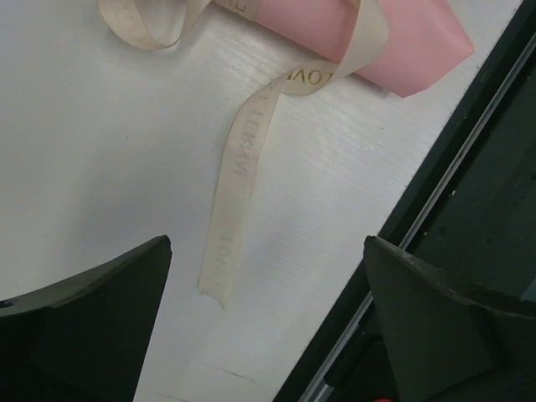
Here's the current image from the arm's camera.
> Determine whether the gripper is lined up with the cream ribbon to a tolerance of 0.035 meters. (Y/N)
Y
> Along the direction of approach, how far does the cream ribbon lie ahead of the tips, in m? Reply in plain English.
0.092 meters ahead.
